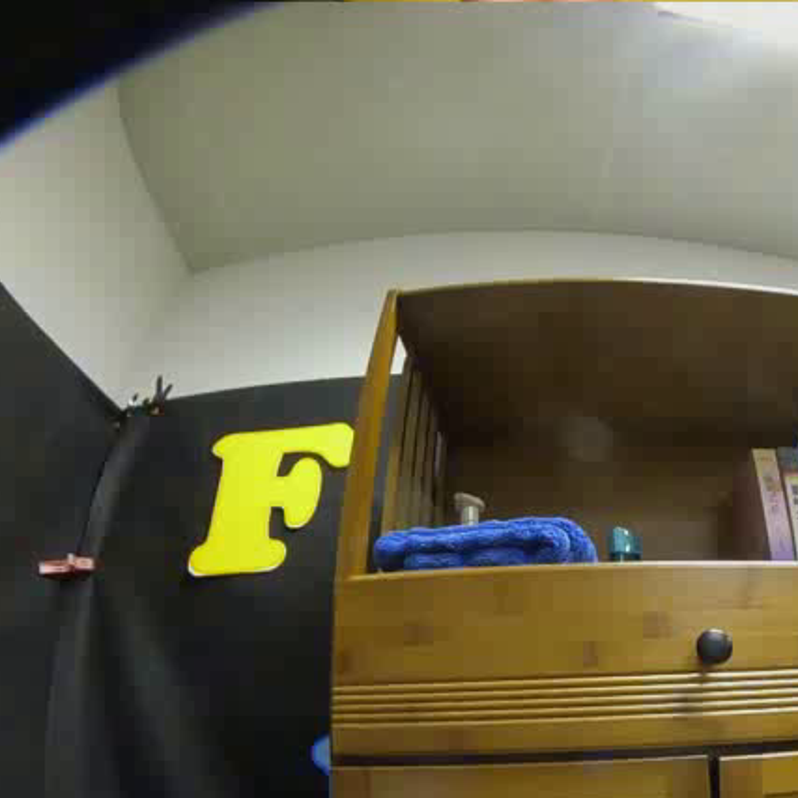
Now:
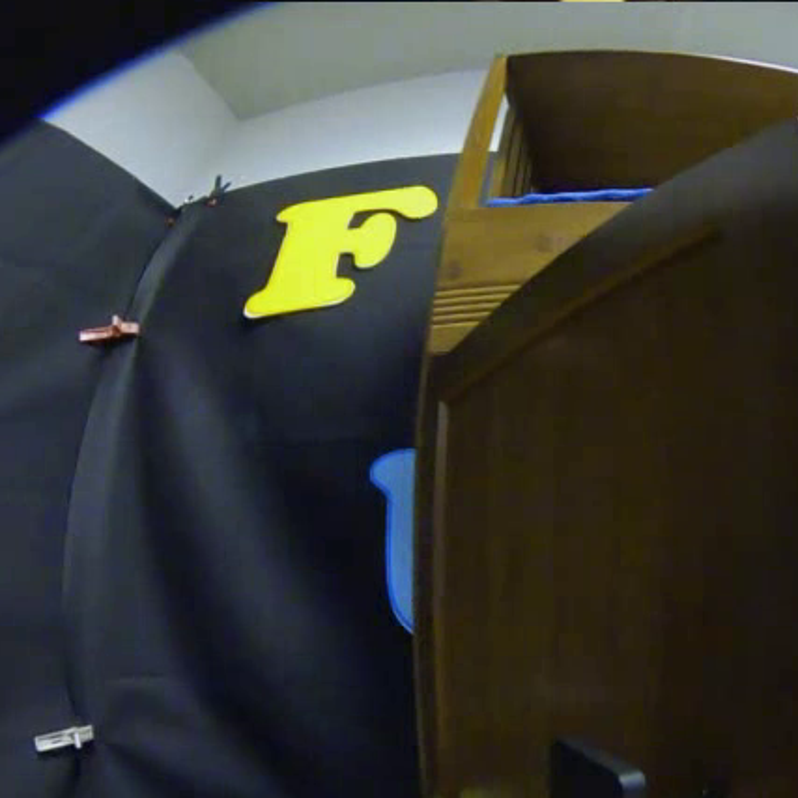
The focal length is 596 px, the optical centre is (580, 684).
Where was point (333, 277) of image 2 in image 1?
[266, 537]
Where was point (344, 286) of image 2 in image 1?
[276, 550]
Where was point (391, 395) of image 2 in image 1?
[322, 674]
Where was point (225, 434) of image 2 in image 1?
[179, 695]
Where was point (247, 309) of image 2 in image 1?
[191, 565]
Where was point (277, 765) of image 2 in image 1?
out of view
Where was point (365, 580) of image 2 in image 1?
out of view
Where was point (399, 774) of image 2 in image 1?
out of view
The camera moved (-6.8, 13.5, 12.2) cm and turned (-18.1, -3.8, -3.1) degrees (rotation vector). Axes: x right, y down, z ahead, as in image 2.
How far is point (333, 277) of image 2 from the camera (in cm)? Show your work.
Same point in image 1: (266, 537)
Lens distortion: too large to triangulate
Depth ≈ 61.1 cm
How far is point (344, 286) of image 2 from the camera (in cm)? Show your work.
Same point in image 1: (276, 550)
Lens distortion: too large to triangulate
Depth ≈ 61.7 cm
